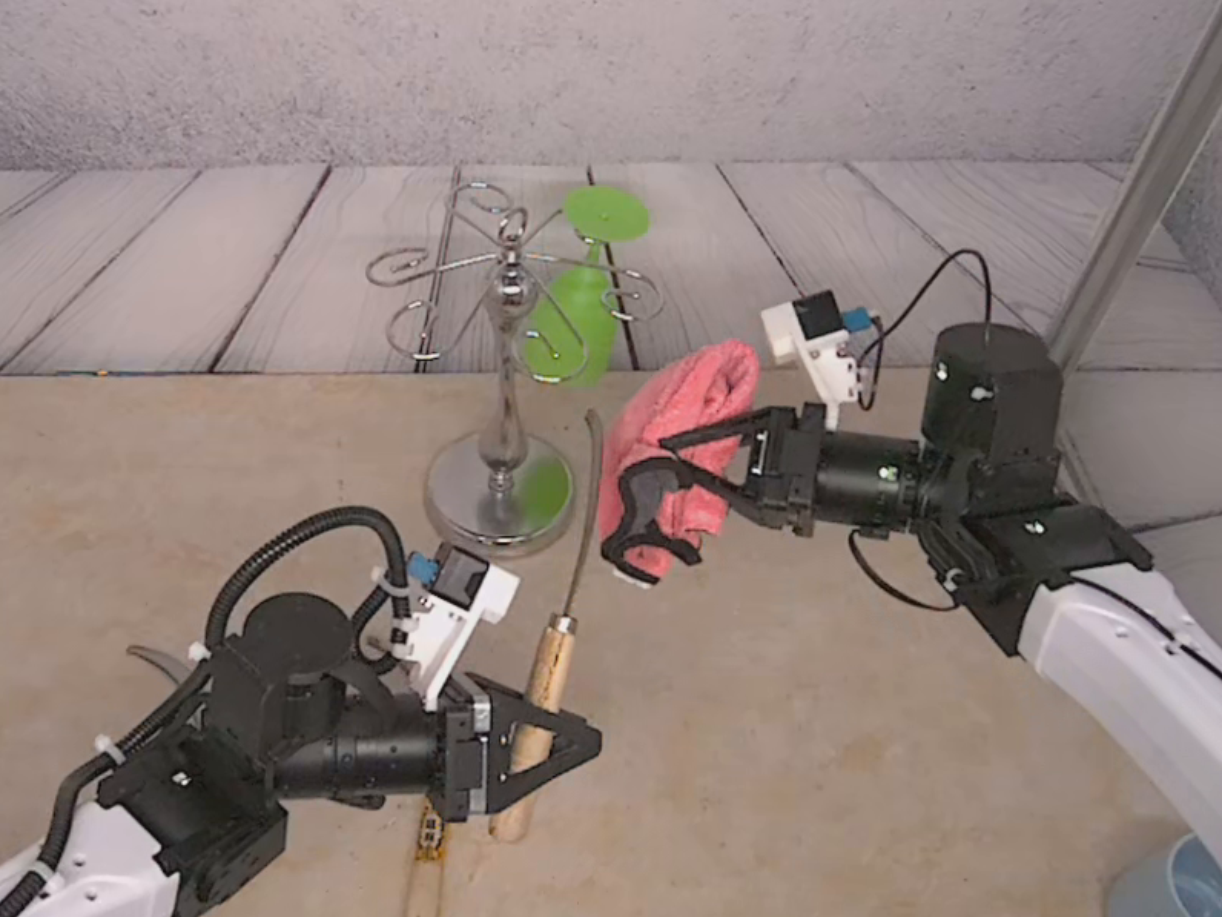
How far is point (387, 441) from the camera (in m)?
1.19
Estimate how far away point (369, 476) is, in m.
1.16
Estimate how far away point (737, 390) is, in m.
0.73
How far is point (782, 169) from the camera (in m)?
1.09
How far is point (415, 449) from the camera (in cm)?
117.3
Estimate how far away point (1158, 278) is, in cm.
109.5
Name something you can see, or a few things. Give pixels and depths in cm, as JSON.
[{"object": "green plastic goblet", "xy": [581, 304], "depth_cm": 100.7}, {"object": "chrome glass holder stand", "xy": [504, 484], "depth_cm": 111.4}]
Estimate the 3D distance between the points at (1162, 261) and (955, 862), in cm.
59.7
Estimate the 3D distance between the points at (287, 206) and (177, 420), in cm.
26.1
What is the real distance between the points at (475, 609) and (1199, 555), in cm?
76.9
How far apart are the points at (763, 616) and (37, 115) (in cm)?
79.3
